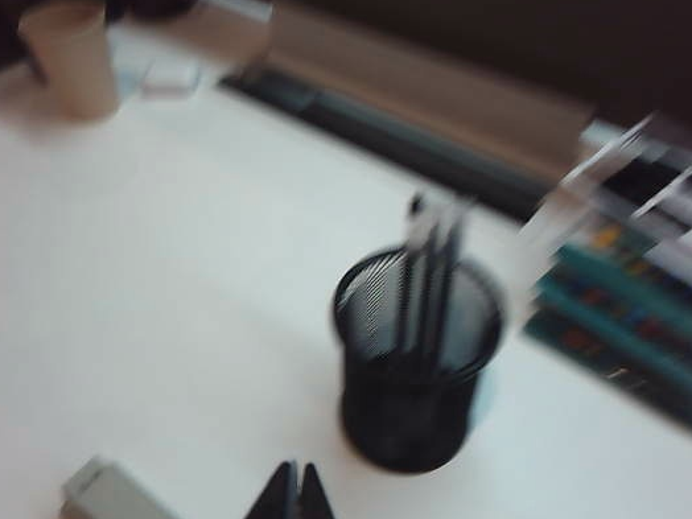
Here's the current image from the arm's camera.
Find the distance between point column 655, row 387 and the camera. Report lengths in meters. Roughly 0.382 meters.
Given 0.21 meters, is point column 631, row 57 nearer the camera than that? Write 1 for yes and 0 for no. 0
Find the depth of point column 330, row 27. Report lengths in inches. Roughly 24.1 inches.
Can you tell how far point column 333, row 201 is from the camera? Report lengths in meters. Roughly 0.510 meters.
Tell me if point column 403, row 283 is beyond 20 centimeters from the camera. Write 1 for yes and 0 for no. 1
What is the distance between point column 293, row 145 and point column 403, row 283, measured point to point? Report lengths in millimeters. Roughly 277 millimeters.
